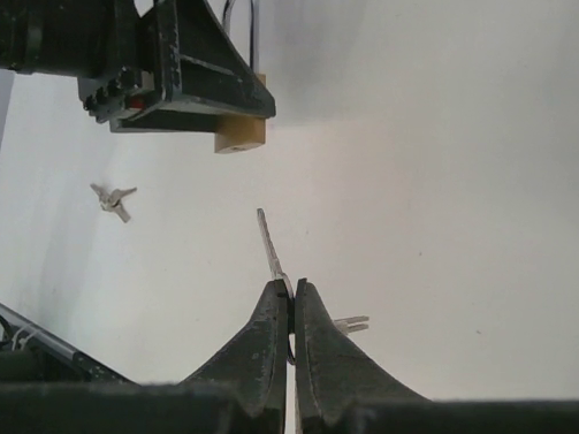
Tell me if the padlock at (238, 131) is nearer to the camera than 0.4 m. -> yes
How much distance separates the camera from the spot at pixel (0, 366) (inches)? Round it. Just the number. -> 21
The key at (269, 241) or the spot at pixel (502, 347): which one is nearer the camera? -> spot at pixel (502, 347)
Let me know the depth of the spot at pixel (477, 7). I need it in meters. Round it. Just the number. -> 0.32
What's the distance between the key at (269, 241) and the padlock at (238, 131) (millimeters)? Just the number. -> 105
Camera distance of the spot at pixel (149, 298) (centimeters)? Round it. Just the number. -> 48
